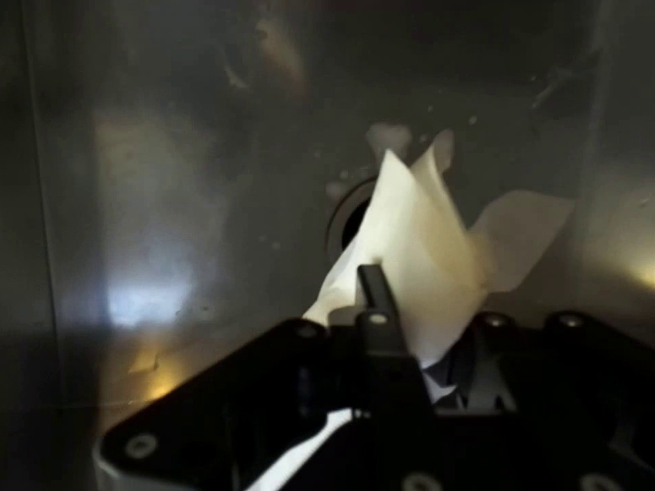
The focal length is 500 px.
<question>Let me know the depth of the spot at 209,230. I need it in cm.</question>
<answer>approx. 40.5 cm</answer>
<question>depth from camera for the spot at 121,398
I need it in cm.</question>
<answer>approx. 42.0 cm</answer>
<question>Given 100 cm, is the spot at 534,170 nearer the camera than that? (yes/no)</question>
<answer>yes</answer>
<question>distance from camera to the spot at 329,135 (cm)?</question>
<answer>approx. 40.5 cm</answer>
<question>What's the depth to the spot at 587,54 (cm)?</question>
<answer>approx. 42.9 cm</answer>
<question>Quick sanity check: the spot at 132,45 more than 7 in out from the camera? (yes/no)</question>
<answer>yes</answer>
